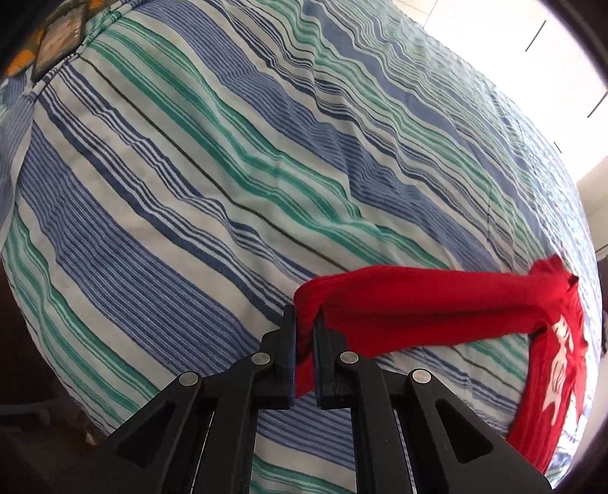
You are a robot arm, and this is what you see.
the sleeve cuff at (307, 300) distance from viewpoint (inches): 4.6
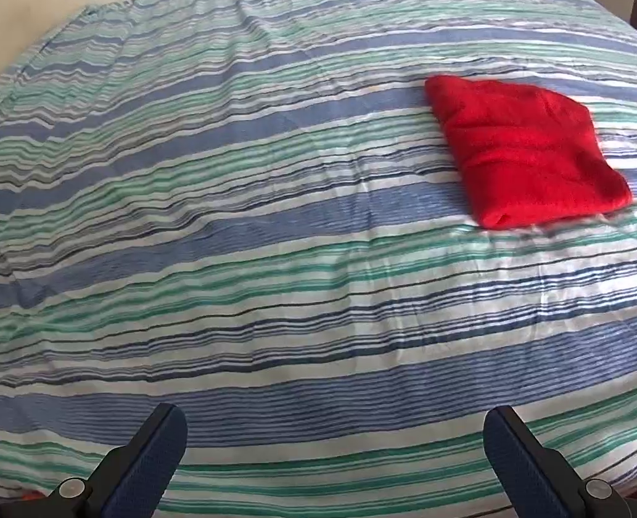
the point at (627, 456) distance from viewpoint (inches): 7.6
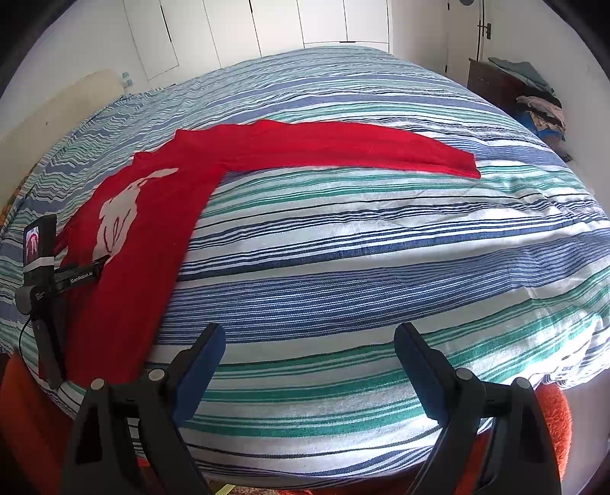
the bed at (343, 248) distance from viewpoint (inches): 7.2
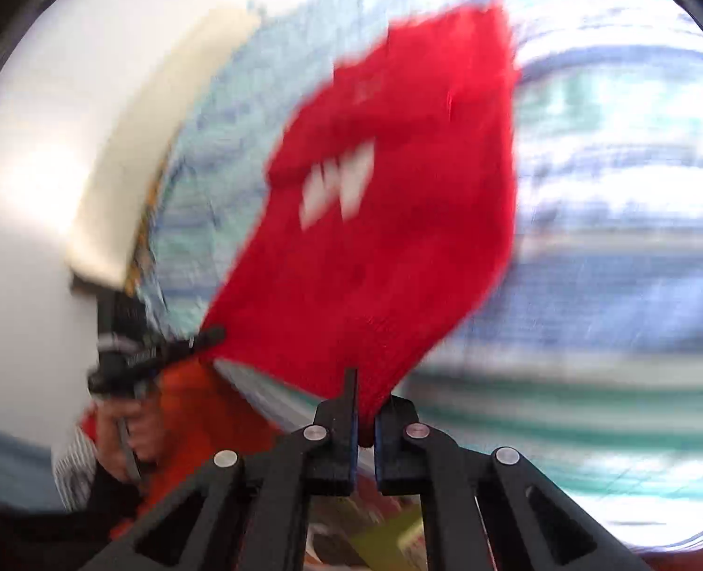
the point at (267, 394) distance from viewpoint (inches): 12.1
